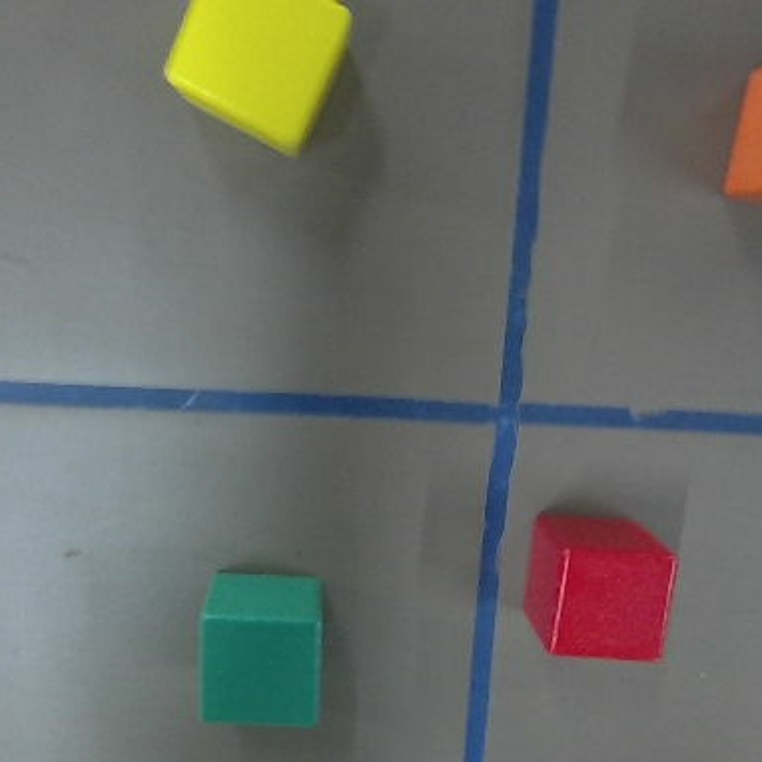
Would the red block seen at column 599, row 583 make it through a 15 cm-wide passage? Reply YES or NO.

YES

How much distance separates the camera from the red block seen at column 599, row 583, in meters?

Depth: 0.414 m.

